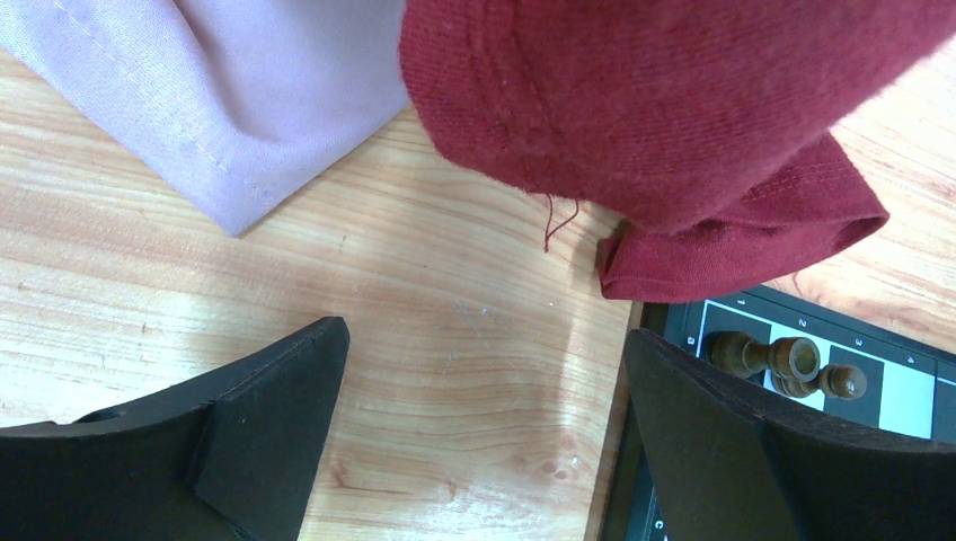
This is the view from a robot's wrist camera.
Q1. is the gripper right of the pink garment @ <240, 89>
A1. yes

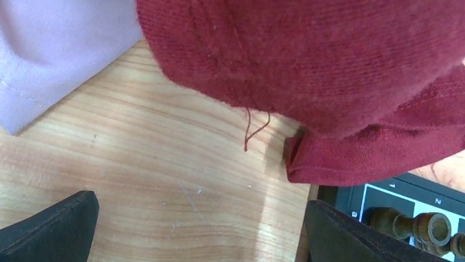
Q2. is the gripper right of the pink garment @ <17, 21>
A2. yes

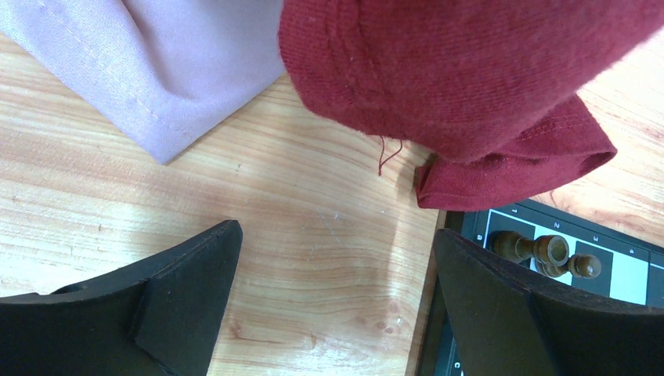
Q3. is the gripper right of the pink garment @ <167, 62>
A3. yes

